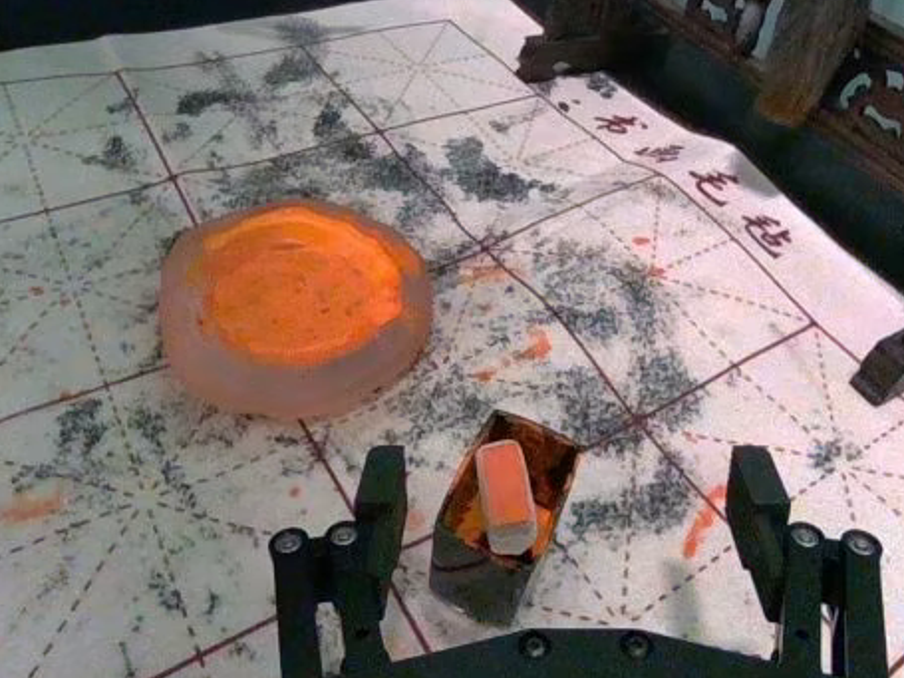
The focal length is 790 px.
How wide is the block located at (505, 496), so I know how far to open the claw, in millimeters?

11 mm

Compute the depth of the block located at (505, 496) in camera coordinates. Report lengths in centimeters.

16.3 cm

